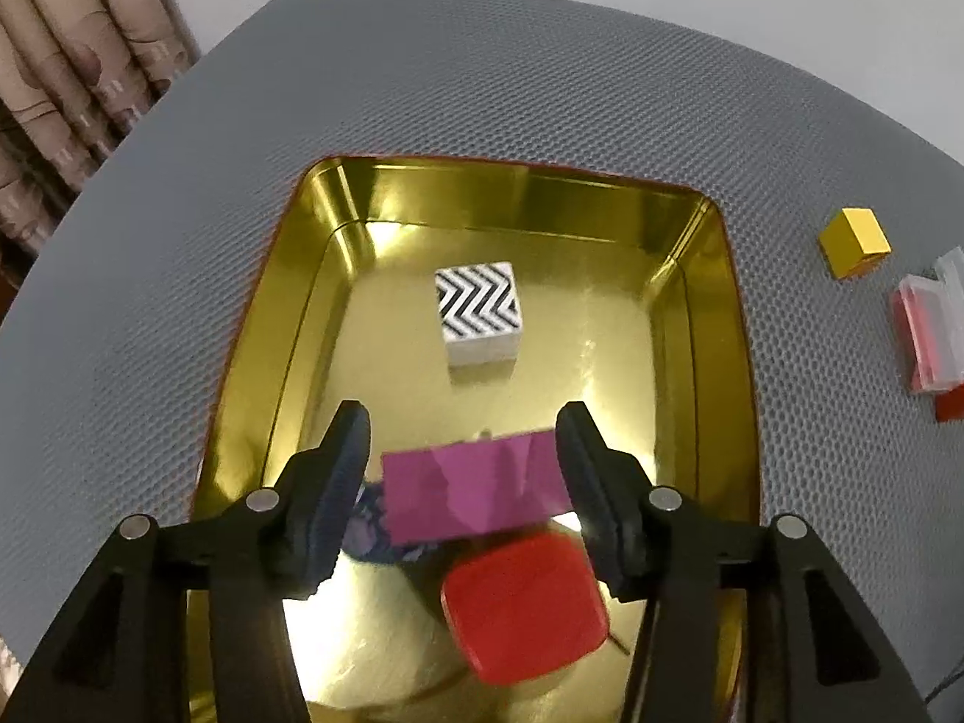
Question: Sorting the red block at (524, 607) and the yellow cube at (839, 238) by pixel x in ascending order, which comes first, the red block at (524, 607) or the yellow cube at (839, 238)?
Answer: the red block

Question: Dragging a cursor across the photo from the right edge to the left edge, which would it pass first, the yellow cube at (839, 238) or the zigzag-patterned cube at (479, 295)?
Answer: the yellow cube

